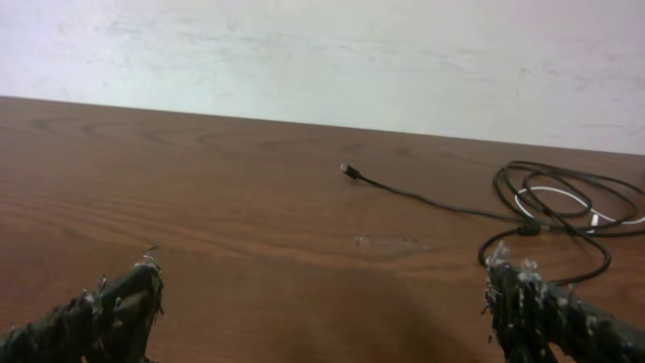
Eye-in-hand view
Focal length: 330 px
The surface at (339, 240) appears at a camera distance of 35.4 centimeters.
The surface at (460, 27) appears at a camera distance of 51.1 centimeters.
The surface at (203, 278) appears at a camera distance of 30.0 centimeters.
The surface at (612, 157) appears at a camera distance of 56.9 centimeters.
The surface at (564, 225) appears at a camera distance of 39.2 centimeters.
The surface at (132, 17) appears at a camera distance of 54.7 centimeters.
